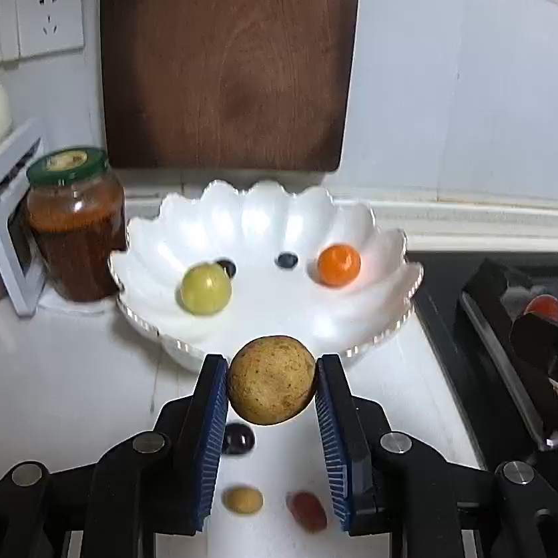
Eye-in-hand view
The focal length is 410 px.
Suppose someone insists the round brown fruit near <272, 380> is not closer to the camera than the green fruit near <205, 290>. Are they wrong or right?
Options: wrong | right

wrong

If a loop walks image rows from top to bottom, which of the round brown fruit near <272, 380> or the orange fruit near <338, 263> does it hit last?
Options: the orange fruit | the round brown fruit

the round brown fruit

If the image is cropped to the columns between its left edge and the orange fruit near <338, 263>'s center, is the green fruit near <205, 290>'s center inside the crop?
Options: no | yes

yes

